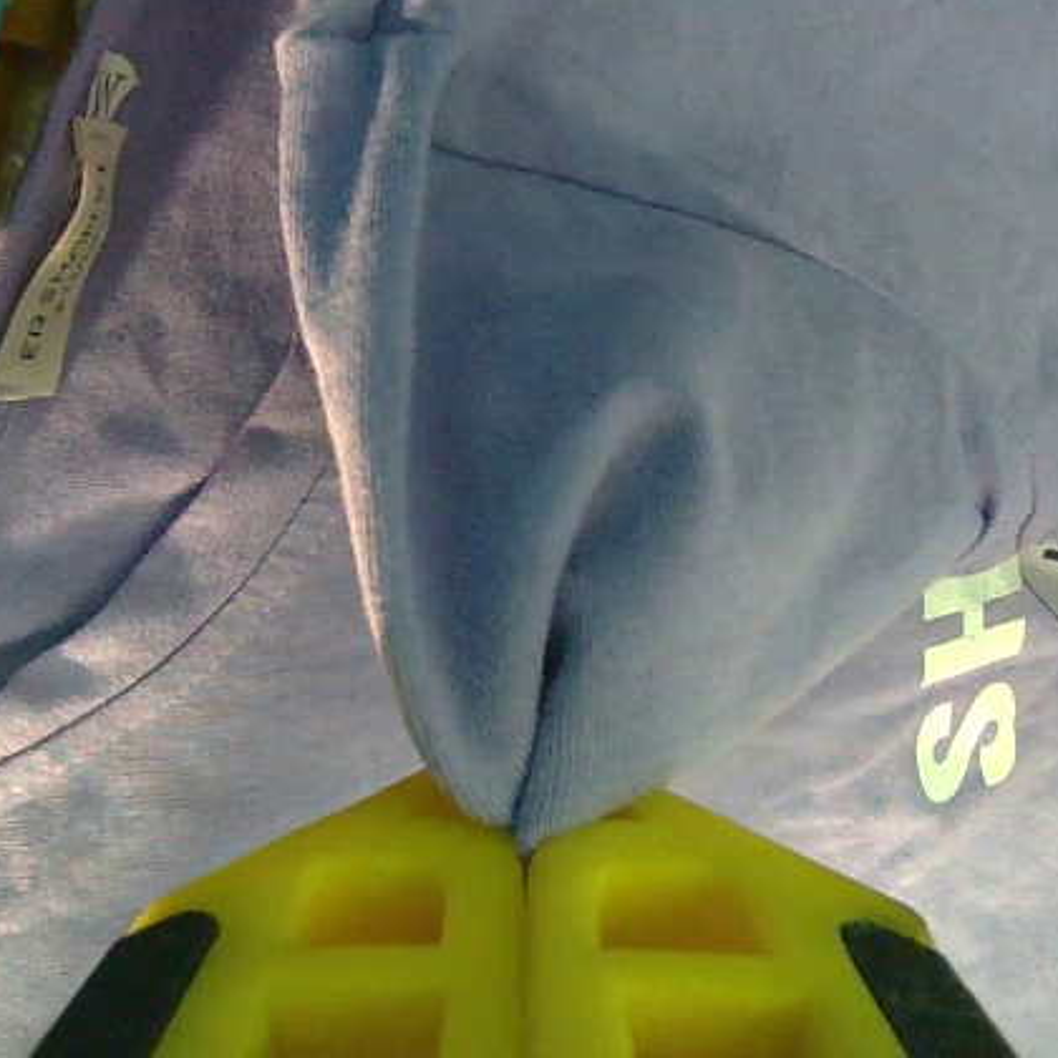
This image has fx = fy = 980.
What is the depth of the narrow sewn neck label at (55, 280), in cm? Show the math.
Actual size ≈ 5.1 cm
Endpoints: (13, 400), (132, 65)
Apparent size = √((132 − 13)² + (400 − 65)²) = 356 px
Depth = focal length × actual size ÷ apparent size = 980 × 5.1 ÷ 356 = 14.0 cm
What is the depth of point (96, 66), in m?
0.136
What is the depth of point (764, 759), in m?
0.214
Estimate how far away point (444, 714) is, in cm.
8.2
